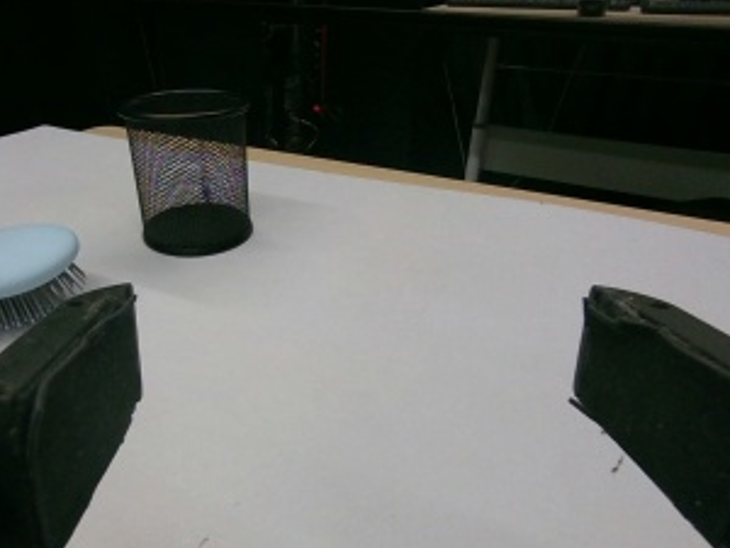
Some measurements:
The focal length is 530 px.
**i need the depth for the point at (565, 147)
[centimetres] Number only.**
166.5

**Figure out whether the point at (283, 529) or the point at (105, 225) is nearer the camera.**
point at (283, 529)

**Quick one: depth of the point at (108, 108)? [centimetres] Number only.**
144.4

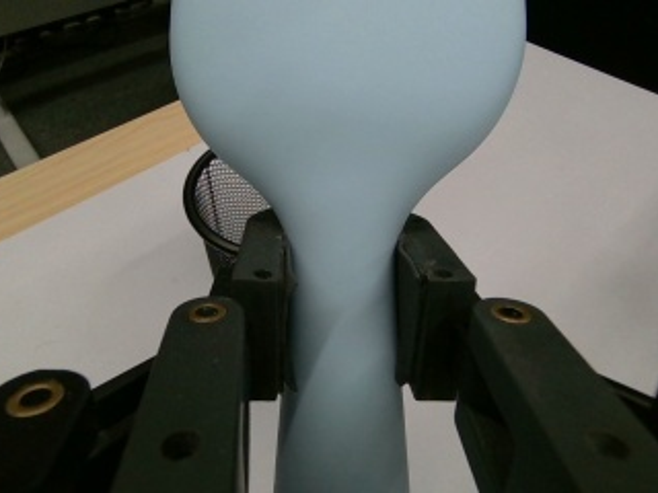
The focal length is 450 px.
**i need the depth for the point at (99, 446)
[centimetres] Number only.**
6.1

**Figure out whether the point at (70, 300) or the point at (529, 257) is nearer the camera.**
point at (70, 300)

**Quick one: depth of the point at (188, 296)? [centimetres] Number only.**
28.2

